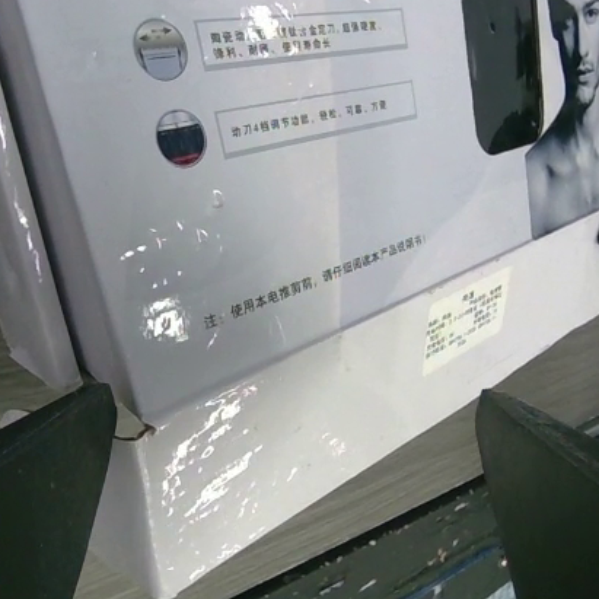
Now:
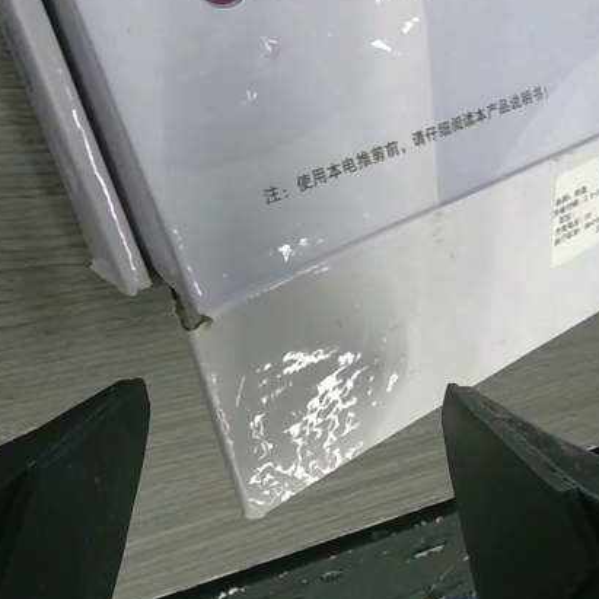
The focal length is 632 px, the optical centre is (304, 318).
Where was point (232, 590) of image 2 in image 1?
out of view
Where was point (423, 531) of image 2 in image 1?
[326, 570]
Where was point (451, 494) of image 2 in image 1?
[349, 536]
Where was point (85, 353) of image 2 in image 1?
hidden
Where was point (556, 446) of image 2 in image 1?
on the gripper
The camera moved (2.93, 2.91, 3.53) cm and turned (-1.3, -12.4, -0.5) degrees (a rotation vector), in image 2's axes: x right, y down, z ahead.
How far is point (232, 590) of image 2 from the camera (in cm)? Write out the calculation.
In image 1: out of view, so can't triangulate
Depth ≈ 26.6 cm
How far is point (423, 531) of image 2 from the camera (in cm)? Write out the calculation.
In image 1: (326, 570)
Lens distortion: small
Without the rotation = (326, 570) rotated by (1.3, 12.4, 0.5) degrees = (463, 562)
Disparity in x = 463 - 423 = 40 px
Pixels from centre = 463 - 304 = 159 px
Depth = (focal length * move right - pixels from centre * move ahead) / disparity = (632 * 2.93 - 159 * 3.53) / 40 = (1851.76 - 561.27) / 40 = 1290.49 / 40 = 32.3 cm
